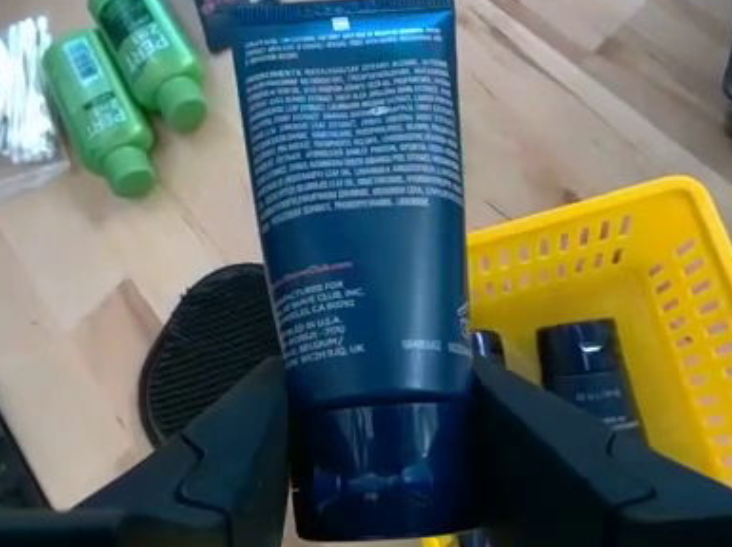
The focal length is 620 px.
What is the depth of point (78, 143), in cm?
31.0
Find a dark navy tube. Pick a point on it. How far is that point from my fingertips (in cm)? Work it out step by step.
Where the fingertips would meet: pixel (385, 377), depth ~ 10.9 cm
Dark navy tube: pixel (352, 213), depth ~ 9.4 cm
Ahead = object depth - fingertip depth = 9.4 - 10.9 = -1.5 cm
Right of the fingertips ~ -0.7 cm
Down from the fingertips ~ -2.7 cm
Distance = sqrt(ahead**2 + right**2 + down**2) = sqrt((-1.5)**2 + (-0.7)**2 + (-2.7)**2) = 3.2 cm
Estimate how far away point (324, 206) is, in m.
0.094
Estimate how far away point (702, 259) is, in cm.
19.6
